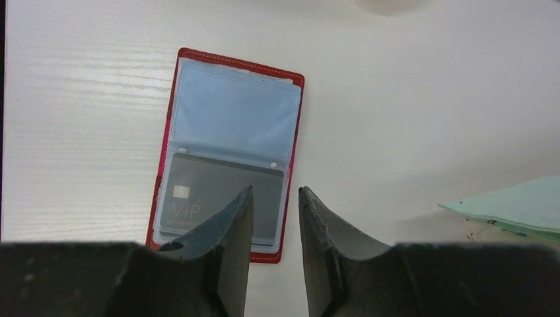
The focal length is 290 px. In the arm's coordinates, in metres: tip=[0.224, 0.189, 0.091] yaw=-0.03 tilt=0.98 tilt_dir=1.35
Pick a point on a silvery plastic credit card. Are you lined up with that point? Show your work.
Silvery plastic credit card: at (207, 181)
Spot straight below the gripper: (248, 186)
Error right in the picture ≈ -0.033 m
Error up in the picture ≈ 0.004 m
Picture right, in the arm's axes = (cos(yaw), sin(yaw)) = (cos(-0.03), sin(-0.03)) = (1.000, -0.030)
Picture up, in the arm's axes = (-sin(yaw), cos(yaw)) = (0.030, 1.000)
Move = error right * picture right + error up * picture up = -0.033 * (1.000, -0.030) + 0.004 * (0.030, 1.000) = (-0.033, 0.005) m
Goal = tip + move = (0.224, 0.189) + (-0.033, 0.005) = (0.191, 0.194) m
Distance to move = sqrt((-0.033)^2 + 0.005^2) = 0.033 m
Lined up (within 0.02 m)? 0.033 >= 0.02, so no
